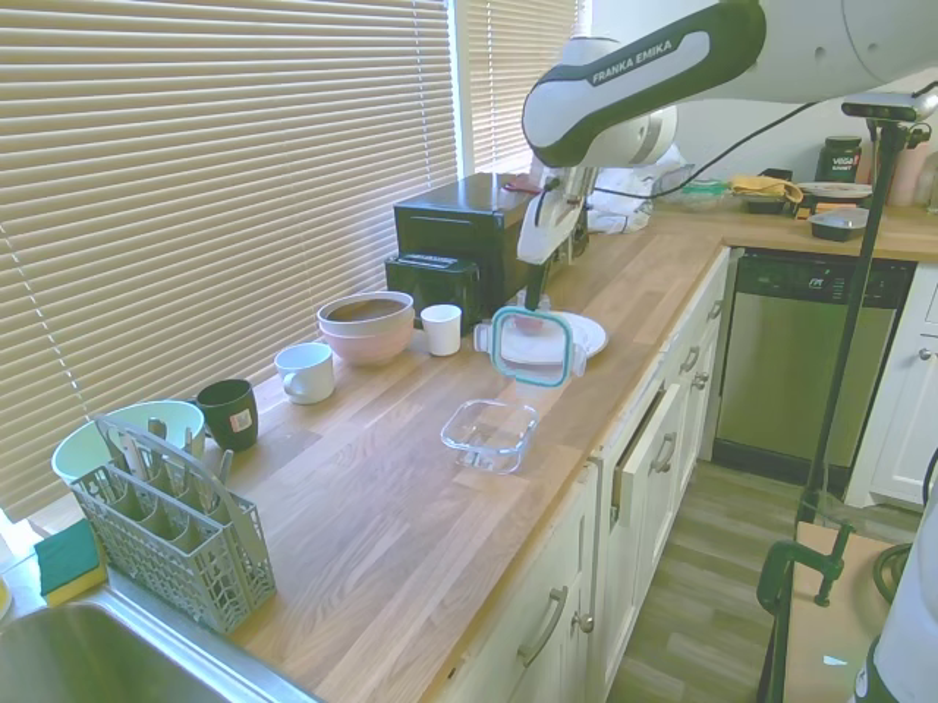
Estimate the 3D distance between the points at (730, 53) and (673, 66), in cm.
4.7
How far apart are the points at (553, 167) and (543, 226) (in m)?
0.093
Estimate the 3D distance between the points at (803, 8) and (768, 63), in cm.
4.0
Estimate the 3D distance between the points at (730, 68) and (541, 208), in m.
0.269
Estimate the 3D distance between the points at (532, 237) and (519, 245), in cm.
1.9
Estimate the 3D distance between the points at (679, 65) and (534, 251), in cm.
27.4
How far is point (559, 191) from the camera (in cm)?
72.0
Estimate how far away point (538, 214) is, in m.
0.683
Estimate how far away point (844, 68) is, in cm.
42.5
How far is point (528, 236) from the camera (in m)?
0.701
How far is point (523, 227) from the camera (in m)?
0.700
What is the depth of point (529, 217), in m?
0.694
